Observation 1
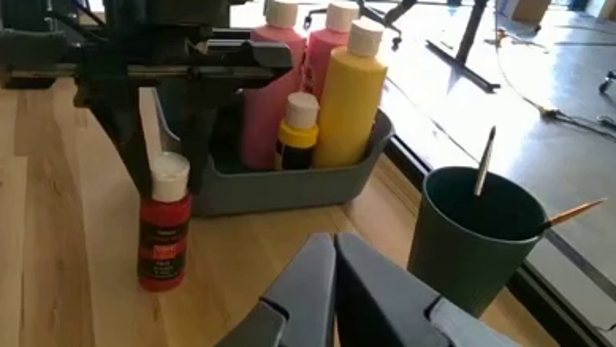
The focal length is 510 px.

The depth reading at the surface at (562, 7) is 5121 millimetres.
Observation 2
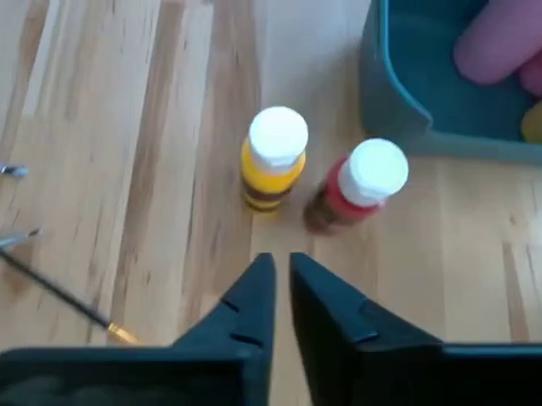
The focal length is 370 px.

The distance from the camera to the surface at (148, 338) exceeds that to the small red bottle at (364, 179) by 66 millimetres.
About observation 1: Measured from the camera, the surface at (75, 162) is 471 millimetres away.
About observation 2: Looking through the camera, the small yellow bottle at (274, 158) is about 163 millimetres away.
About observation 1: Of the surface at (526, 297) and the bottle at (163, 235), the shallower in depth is the bottle at (163, 235).
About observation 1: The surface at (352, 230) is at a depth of 463 millimetres.
